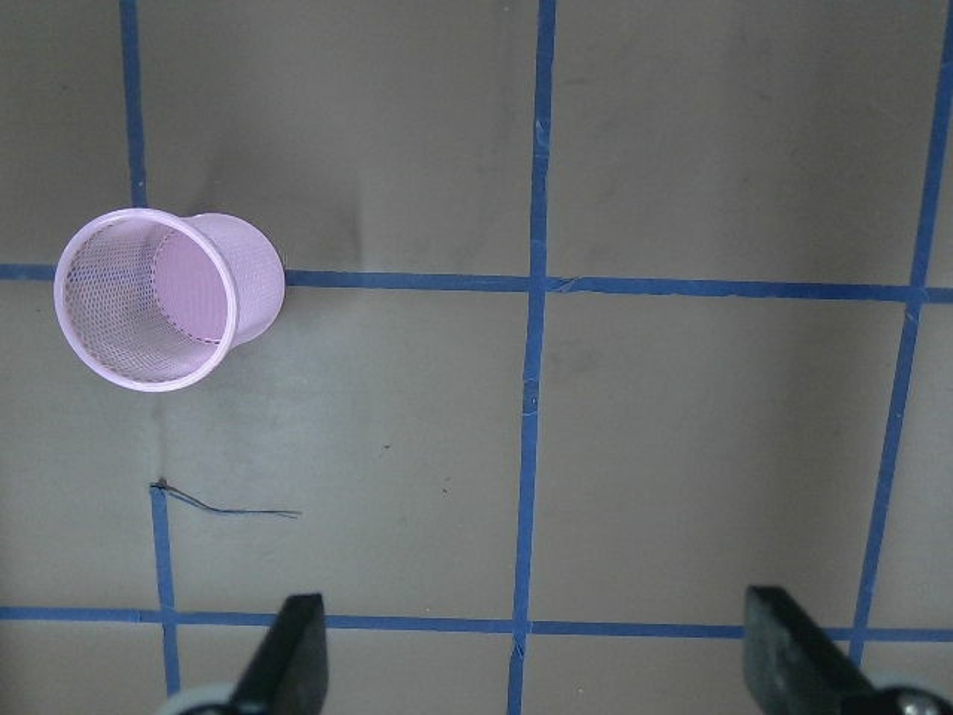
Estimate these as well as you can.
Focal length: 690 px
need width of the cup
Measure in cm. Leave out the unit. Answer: 11.9
